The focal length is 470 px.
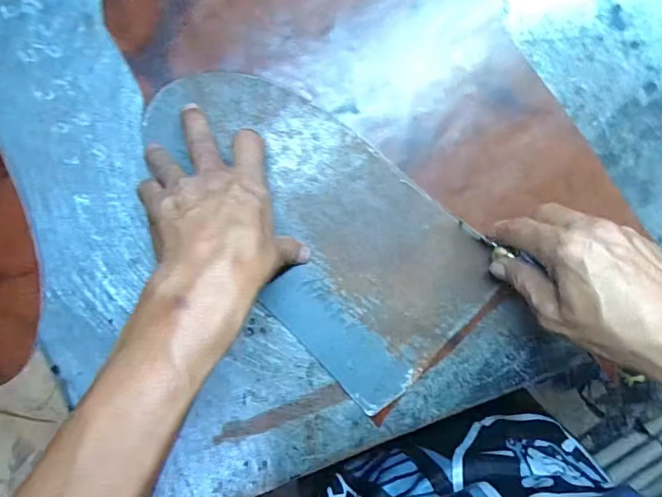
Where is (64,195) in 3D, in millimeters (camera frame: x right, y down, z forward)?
(-204, -41, 358)

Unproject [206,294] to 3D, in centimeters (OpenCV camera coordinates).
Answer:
(-6.3, 2.3, 23.5)

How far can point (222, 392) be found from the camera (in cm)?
37.8

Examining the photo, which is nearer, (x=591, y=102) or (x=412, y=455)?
(x=591, y=102)

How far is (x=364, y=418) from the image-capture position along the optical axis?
0.382 meters

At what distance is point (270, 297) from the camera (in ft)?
1.234

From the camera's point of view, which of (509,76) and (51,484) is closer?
(51,484)

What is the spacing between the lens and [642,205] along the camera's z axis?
377 mm

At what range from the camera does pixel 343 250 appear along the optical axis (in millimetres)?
374

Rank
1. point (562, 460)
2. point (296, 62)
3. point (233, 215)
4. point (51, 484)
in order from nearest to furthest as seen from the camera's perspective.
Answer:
point (51, 484)
point (233, 215)
point (296, 62)
point (562, 460)

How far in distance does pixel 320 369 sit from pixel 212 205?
174mm

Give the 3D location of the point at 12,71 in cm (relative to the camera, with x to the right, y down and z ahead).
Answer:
(-24.0, -13.3, 35.2)

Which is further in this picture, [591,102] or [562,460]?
[562,460]

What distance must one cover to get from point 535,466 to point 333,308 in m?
0.246

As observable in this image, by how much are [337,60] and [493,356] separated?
267 millimetres

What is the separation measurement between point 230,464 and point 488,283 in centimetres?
25.6

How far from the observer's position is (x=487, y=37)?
364 mm

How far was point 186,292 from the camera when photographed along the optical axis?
23.6 cm

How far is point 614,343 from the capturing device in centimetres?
26.2

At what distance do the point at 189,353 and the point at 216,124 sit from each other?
0.201 metres

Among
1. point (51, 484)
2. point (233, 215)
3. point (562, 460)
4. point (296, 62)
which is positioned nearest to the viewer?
point (51, 484)

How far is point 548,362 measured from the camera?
1.252 feet

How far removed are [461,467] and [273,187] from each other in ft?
1.013
